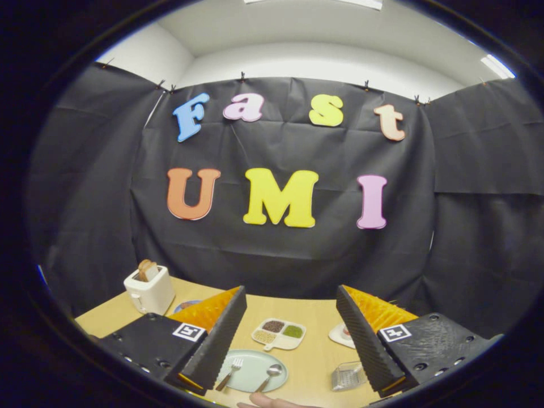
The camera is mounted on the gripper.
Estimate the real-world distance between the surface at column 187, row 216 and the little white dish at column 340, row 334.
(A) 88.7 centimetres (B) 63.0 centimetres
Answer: A
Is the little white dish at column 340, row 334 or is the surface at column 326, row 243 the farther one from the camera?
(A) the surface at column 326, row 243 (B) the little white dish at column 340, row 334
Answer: A
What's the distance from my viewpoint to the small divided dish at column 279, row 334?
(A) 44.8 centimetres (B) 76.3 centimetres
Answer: A
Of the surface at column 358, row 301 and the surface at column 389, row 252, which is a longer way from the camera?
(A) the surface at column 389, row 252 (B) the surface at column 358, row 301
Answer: A
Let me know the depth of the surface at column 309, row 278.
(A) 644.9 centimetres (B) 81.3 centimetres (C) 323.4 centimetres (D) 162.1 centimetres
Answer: B
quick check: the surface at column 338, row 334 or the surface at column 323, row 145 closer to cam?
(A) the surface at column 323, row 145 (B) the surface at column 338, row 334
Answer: B
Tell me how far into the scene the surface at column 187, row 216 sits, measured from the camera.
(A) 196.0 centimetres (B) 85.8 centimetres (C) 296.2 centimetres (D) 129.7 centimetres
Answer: B
